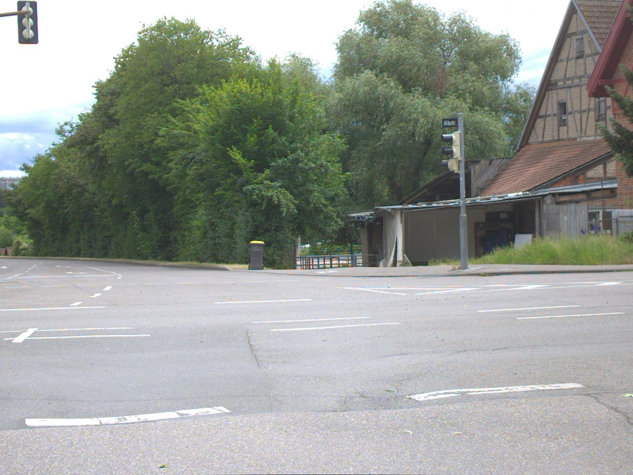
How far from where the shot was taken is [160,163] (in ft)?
228

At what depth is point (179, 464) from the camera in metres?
7.89

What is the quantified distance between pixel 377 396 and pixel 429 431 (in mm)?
1885

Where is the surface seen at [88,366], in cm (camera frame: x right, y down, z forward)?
(-212, 120, 1263)

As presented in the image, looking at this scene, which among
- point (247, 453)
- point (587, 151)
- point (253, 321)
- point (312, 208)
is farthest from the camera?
point (587, 151)

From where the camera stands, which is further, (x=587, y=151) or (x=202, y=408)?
(x=587, y=151)

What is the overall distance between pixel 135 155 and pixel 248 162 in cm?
3046

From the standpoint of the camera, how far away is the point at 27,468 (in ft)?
25.5

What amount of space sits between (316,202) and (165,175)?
70.2 feet

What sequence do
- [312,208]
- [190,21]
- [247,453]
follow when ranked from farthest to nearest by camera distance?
1. [190,21]
2. [312,208]
3. [247,453]

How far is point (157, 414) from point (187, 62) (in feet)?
210

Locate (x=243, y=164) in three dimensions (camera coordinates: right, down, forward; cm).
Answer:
(-264, -261, 4904)

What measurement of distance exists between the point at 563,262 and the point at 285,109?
20.4m

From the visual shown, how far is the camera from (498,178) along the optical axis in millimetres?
62421

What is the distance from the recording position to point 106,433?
29.9 feet

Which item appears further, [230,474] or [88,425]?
[88,425]

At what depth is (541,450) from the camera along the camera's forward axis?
324 inches

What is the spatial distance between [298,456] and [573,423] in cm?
221

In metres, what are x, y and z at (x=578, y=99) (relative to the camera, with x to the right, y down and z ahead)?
(11.45, -5.97, 59.33)

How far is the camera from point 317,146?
49.7m

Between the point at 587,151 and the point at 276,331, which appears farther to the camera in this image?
the point at 587,151

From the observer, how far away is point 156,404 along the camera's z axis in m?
10.4

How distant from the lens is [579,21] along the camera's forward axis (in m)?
58.8
